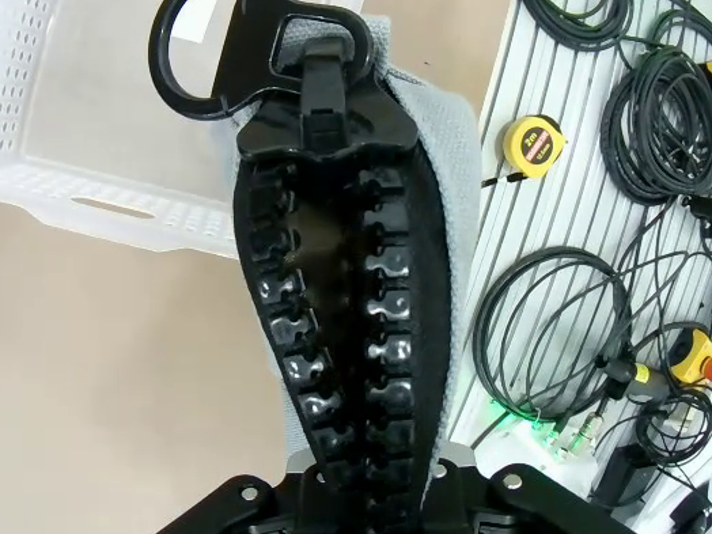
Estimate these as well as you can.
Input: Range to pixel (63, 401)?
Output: Roughly 338mm from the viewpoint.
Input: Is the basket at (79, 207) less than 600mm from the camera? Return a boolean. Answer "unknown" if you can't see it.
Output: True
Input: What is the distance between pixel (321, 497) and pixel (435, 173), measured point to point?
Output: I get 71mm.
